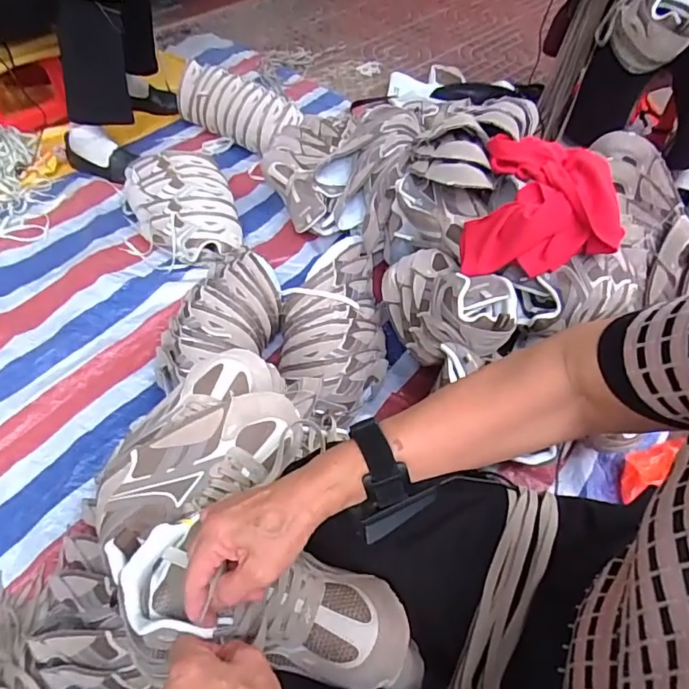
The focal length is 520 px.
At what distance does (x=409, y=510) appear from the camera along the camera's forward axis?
0.424 m

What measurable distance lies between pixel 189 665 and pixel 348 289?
69.3cm

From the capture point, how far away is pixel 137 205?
45.16 inches

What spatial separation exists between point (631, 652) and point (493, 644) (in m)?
0.196

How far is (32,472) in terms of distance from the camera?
2.772ft

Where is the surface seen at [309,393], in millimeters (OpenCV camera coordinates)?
(-49, 67, 723)

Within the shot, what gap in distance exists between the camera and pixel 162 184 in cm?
110.3

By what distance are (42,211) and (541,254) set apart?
3.536 ft

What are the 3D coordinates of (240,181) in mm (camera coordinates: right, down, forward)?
(-264, -413, 1328)

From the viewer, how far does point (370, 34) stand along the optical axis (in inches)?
73.00

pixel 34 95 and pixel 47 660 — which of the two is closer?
pixel 47 660

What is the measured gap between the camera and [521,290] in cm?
81.1

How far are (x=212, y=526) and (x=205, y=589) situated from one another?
5.2cm

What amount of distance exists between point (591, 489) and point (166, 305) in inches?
33.69

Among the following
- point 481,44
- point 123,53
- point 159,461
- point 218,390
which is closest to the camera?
point 159,461

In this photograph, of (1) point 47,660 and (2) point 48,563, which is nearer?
(1) point 47,660

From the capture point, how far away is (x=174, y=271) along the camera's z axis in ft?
3.681

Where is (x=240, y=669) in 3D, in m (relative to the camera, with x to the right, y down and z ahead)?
(-0.066, 0.205, 0.331)

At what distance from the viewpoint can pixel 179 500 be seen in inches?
20.04

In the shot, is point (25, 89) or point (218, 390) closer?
point (218, 390)

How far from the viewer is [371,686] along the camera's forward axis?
0.429 m

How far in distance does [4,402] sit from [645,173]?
1.164 m

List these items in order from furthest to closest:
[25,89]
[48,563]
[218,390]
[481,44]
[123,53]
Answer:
1. [481,44]
2. [25,89]
3. [123,53]
4. [48,563]
5. [218,390]
